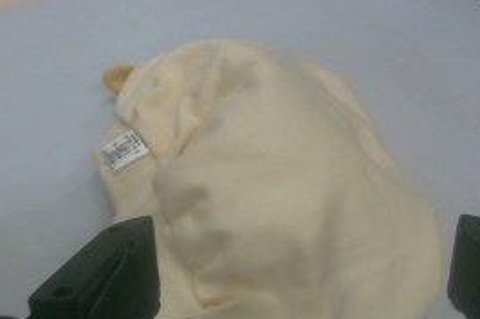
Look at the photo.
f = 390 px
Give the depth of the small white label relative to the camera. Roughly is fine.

19 centimetres.

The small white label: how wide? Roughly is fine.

2 centimetres.

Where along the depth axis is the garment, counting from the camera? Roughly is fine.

13 centimetres.

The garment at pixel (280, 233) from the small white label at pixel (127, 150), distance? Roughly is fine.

10 centimetres.

